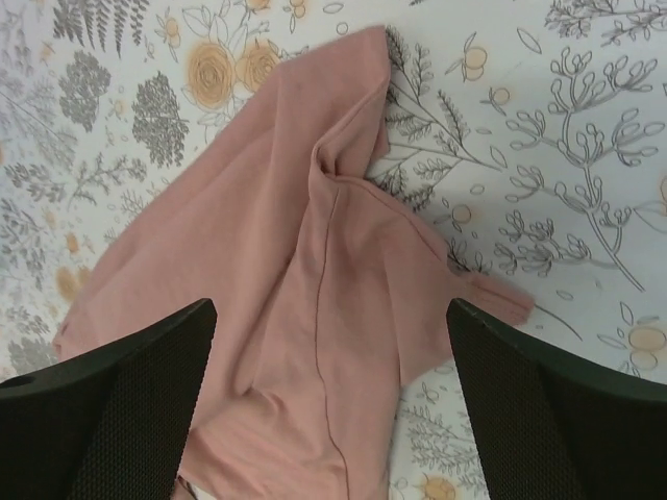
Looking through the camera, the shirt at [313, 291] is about 0.224 m away.
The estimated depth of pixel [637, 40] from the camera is 0.150 m.
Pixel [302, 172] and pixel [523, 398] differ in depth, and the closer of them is pixel [523, 398].
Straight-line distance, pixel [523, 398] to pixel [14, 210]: 0.516 m.
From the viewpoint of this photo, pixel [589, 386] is 0.070 m away.
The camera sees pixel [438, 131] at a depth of 0.194 m.
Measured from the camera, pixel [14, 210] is 0.429 m away.
